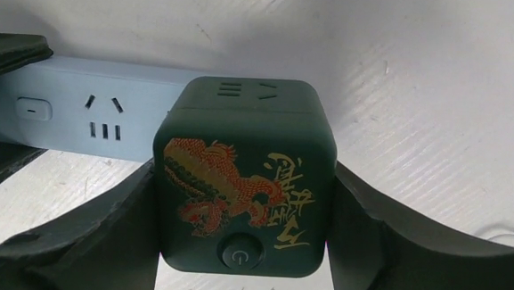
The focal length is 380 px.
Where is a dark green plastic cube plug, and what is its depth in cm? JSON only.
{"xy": [247, 154], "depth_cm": 11.1}
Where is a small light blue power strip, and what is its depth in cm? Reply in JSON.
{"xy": [74, 105], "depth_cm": 17.8}
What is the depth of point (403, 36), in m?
0.179
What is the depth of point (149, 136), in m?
0.180
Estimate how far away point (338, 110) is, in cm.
19.5
